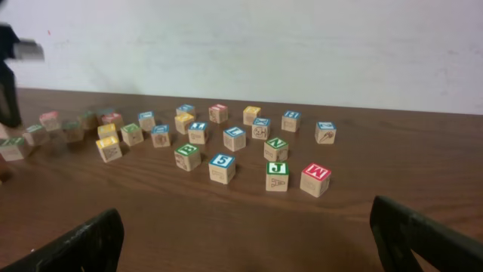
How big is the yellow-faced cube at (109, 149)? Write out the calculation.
True size ≈ 4.1 cm
Opposite edges: (105, 137), (113, 159)
Size in the image = √((113 - 105)² + (159 - 137)²) = 23 px
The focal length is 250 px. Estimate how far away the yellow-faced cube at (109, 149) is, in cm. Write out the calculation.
Distance from the camera = focal length · true size / size in the image = 250 · 4.1 / 23 = 44.6 cm
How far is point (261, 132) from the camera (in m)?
0.46
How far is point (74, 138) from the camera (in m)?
0.48
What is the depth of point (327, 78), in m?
0.56
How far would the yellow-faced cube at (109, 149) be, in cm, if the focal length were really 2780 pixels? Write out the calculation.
Distance from the camera = focal length · true size / size in the image = 2780 · 4.1 / 23 = 495.6 cm
